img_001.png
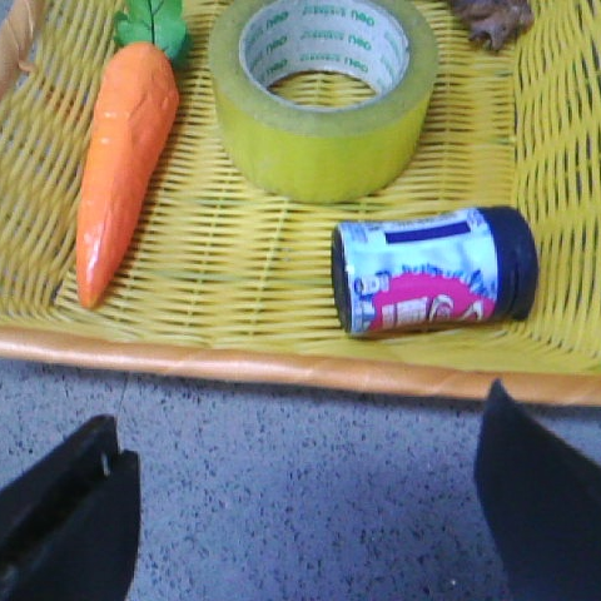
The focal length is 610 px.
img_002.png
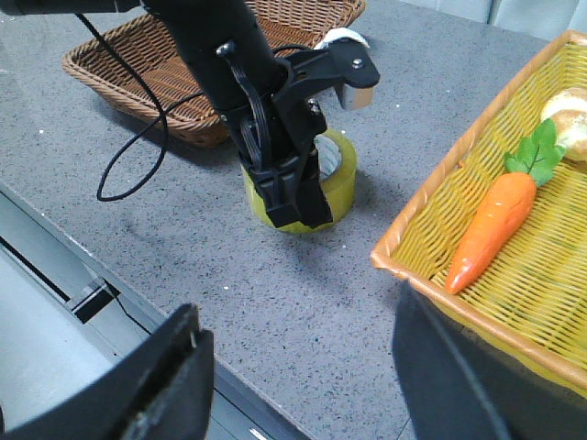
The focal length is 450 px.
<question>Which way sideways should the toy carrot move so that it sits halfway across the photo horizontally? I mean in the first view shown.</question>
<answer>Right.</answer>
